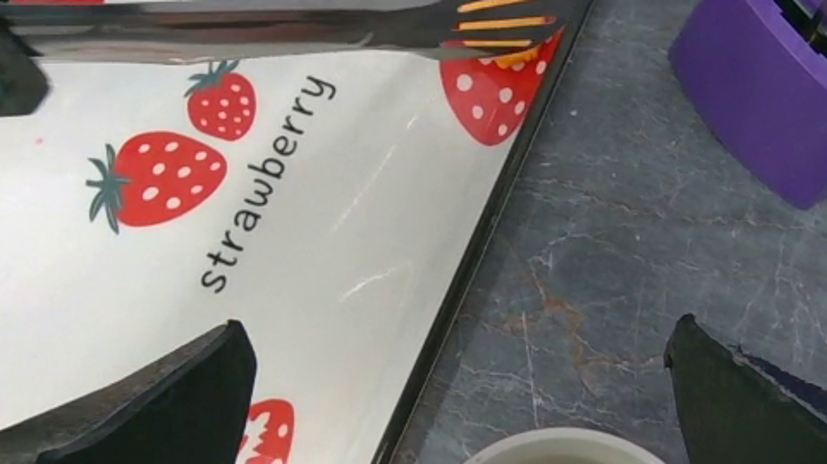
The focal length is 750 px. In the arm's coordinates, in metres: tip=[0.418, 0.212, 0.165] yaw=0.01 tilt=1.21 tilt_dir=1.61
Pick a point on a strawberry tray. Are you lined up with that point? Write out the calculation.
Strawberry tray: pixel (270, 193)
Spot straight below the gripper: (489, 417)
Error right in the image ≈ -0.095 m
Error up in the image ≈ 0.097 m
Image right, in the arm's axes = (cos(yaw), sin(yaw)) = (cos(0.01), sin(0.01)) = (1.000, 0.010)
Image up, in the arm's axes = (-sin(yaw), cos(yaw)) = (-0.010, 1.000)
Move = error right · image right + error up · image up = -0.095 · (1.000, 0.010) + 0.097 · (-0.010, 1.000) = (-0.096, 0.096) m
New position = tip + move = (0.418, 0.212) + (-0.096, 0.096) = (0.322, 0.308) m
Length of the move = √((-0.096)² + 0.096²) = 0.136 m
Lined up (within 0.02 m)? 0.136 ≥ 0.02, so no
